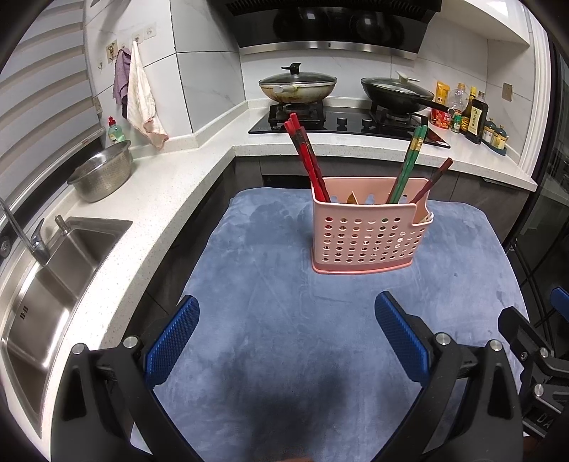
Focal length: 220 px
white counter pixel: [160, 192]
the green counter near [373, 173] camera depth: no green counter in view
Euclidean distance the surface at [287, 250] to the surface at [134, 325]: 12.7 inches
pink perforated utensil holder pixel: [370, 231]
